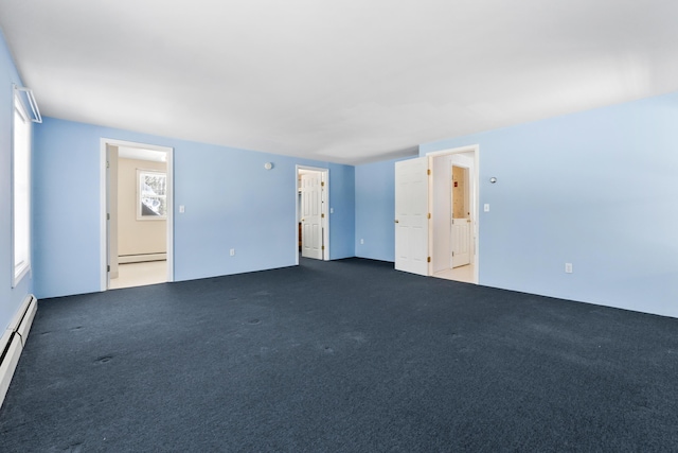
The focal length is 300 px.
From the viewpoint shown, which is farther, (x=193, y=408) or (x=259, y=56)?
(x=259, y=56)

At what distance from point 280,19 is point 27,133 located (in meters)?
3.47

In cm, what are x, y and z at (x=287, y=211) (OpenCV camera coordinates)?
(-107, -31, 620)

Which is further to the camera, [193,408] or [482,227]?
[482,227]

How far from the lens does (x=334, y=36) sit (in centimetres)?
211

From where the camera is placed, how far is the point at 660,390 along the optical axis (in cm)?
182

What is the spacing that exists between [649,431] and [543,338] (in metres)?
1.14

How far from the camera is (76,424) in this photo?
1530mm

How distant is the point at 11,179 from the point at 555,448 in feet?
13.4

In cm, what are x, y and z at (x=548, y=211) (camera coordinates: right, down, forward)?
(276, -20, 391)

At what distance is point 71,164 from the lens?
394 centimetres

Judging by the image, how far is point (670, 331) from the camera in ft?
9.02

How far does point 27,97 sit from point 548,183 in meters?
6.09

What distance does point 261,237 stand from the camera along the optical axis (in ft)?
19.1

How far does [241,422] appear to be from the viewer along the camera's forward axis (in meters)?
1.55

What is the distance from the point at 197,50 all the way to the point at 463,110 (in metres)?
2.89

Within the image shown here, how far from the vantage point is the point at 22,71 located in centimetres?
259

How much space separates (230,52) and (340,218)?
16.9 ft

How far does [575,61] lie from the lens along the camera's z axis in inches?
96.3

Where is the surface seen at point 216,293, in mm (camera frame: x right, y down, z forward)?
(-1697, 926, 4117)

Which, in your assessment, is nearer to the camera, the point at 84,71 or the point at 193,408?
the point at 193,408

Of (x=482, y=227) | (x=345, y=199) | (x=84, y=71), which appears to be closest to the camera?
(x=84, y=71)

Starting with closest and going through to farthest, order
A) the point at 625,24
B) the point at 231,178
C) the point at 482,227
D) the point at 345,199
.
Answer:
the point at 625,24 < the point at 482,227 < the point at 231,178 < the point at 345,199
